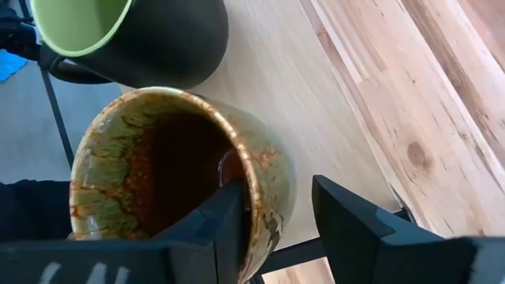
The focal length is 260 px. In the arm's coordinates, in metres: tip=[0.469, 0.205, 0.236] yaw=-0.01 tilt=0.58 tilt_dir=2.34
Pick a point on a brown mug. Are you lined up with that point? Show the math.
Brown mug: at (165, 165)
Spot straight below the gripper: (281, 186)
Gap right in the image ≈ -0.072 m
Gap up in the image ≈ 0.007 m
Image right, in the arm's axes = (cos(yaw), sin(yaw)) = (cos(-0.01), sin(-0.01)) = (1.000, -0.010)
Image up, in the arm's axes = (-sin(yaw), cos(yaw)) = (0.010, 1.000)
Move = gap right × image right + gap up × image up = -0.072 × (1.000, -0.010) + 0.007 × (0.010, 1.000) = (-0.072, 0.008) m
Target = tip + move = (0.469, 0.205) + (-0.072, 0.008) = (0.397, 0.213) m
Length of the move = √((-0.072)² + 0.008²) = 0.072 m
Lined up (within 0.02 m)? 0.072 ≥ 0.02, so no
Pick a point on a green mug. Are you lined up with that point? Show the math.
Green mug: at (158, 39)
Spot straight below the gripper: (281, 186)
Gap right in the image ≈ -0.074 m
Gap up in the image ≈ 0.078 m
Image right, in the arm's axes = (cos(yaw), sin(yaw)) = (cos(-0.01), sin(-0.01)) = (1.000, -0.010)
Image up, in the arm's axes = (-sin(yaw), cos(yaw)) = (0.010, 1.000)
Move = gap right × image right + gap up × image up = -0.074 × (1.000, -0.010) + 0.078 × (0.010, 1.000) = (-0.073, 0.079) m
Target = tip + move = (0.469, 0.205) + (-0.073, 0.079) = (0.396, 0.284) m
Length of the move = √((-0.073)² + 0.079²) = 0.108 m
Lined up (within 0.02 m)? 0.108 ≥ 0.02, so no
